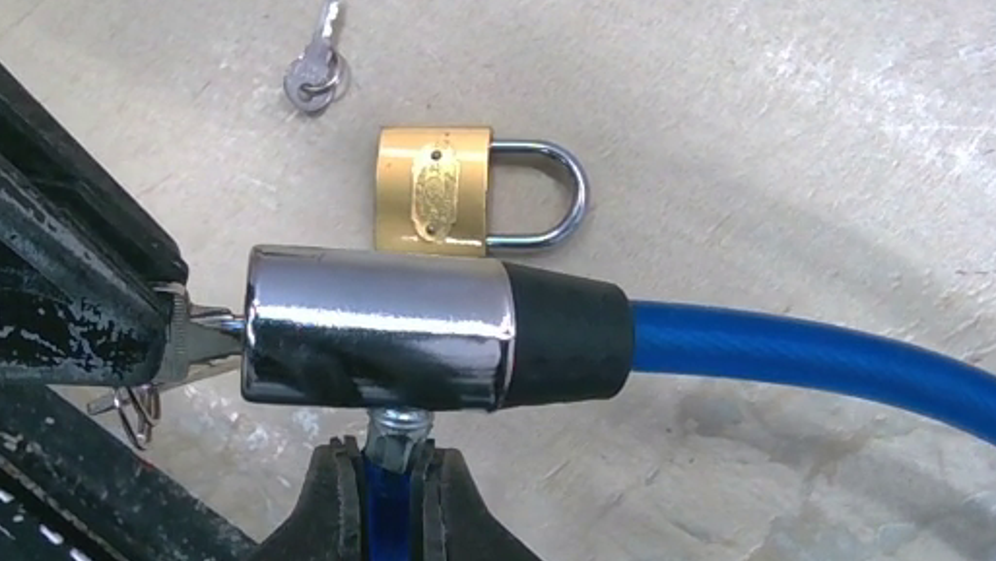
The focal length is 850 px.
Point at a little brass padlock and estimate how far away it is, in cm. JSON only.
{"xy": [435, 158], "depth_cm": 22.9}
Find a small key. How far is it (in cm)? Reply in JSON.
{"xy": [315, 80], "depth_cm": 24.3}
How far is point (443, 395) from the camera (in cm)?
12.6
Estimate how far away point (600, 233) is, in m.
0.23
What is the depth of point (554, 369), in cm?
12.6
